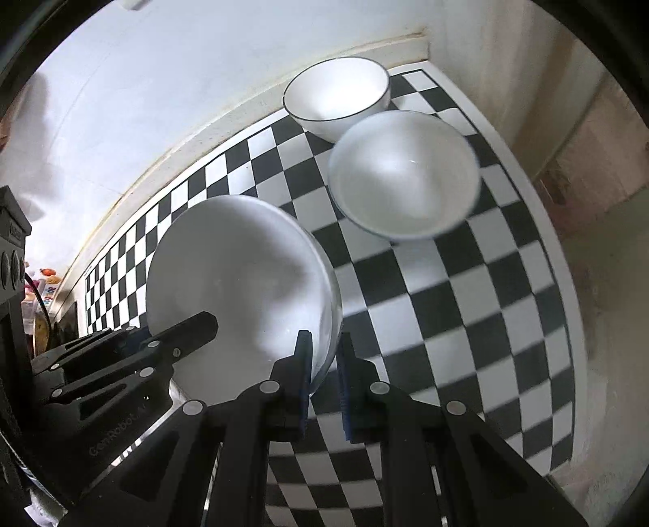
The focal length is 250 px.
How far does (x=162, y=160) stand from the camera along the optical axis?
0.30 m

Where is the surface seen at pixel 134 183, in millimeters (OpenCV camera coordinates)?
(-328, -160, 321)

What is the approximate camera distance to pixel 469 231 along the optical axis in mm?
194

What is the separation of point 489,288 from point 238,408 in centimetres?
20.9

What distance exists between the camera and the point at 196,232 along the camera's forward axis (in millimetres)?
139

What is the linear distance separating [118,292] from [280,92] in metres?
0.44

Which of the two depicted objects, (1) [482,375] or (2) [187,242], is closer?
(2) [187,242]

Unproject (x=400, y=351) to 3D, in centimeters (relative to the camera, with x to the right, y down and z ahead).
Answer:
(6.7, 6.5, 19.9)

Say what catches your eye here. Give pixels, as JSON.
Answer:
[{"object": "wall", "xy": [162, 81]}]

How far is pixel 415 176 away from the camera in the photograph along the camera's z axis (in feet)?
0.69

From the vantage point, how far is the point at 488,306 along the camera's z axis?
0.18 m

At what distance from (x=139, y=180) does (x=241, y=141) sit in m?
0.20

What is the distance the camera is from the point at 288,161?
0.26 meters

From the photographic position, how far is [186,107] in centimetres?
24.1

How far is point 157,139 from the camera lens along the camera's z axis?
268 mm

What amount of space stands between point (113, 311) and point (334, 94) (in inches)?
20.70

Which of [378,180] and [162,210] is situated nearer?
[378,180]

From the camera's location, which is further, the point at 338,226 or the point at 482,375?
the point at 338,226
